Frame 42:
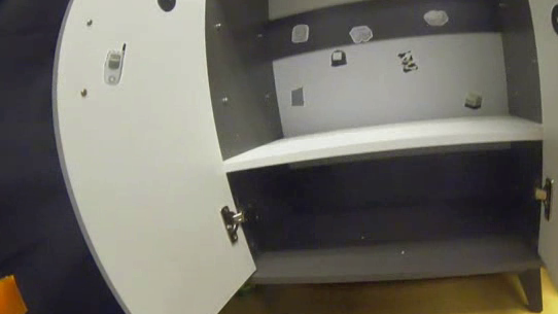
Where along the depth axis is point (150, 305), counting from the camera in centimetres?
31.6 centimeters
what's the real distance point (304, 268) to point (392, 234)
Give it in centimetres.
17.1 centimeters
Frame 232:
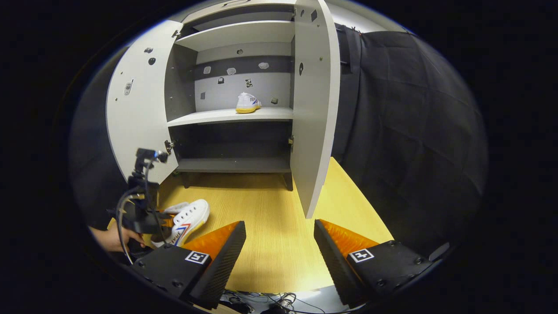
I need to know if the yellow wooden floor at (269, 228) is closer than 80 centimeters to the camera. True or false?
true
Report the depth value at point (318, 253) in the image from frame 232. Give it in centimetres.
29.2 centimeters
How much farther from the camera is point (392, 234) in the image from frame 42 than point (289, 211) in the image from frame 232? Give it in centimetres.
7.5 centimeters
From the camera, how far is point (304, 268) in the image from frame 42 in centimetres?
49.2 centimeters
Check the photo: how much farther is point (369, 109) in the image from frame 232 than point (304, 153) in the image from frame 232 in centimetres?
50.8 centimeters
